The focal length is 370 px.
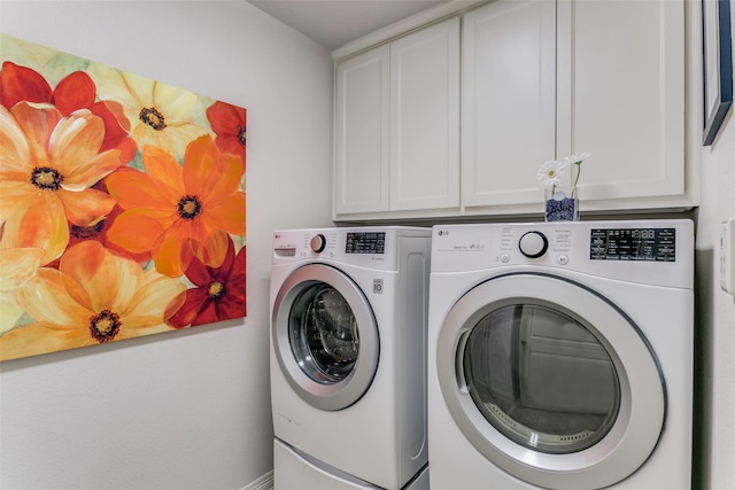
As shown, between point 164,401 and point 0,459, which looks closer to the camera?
point 0,459

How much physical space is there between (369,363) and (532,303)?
57cm

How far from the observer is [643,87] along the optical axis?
1263mm

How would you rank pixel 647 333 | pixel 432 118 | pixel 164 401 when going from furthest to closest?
pixel 432 118
pixel 164 401
pixel 647 333

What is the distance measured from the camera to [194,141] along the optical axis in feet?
4.90

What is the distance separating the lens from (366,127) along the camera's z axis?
199 cm

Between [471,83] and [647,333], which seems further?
[471,83]

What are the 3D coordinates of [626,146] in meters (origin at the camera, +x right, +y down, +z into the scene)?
(0.91, -0.35, 1.30)

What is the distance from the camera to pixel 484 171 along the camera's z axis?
161 centimetres

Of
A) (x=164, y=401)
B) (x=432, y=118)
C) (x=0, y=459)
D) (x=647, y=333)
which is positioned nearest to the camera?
(x=647, y=333)

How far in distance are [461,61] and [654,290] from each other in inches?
48.5

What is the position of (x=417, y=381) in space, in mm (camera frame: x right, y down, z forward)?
(181, 495, 1344)

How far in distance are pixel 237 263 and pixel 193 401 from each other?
0.59m

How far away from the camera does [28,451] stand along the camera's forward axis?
1.12m

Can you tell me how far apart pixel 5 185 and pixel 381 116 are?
149 centimetres

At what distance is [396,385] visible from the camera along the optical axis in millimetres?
1255

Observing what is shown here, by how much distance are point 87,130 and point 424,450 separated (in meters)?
1.61

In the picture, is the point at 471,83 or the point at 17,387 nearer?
the point at 17,387

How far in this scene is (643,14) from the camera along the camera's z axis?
1.26 meters

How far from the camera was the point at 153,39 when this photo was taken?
1393 millimetres

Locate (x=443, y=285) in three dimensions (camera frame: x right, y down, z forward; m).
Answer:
(0.24, 0.13, 1.19)

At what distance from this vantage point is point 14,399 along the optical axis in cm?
110

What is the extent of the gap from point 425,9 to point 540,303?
1449 mm
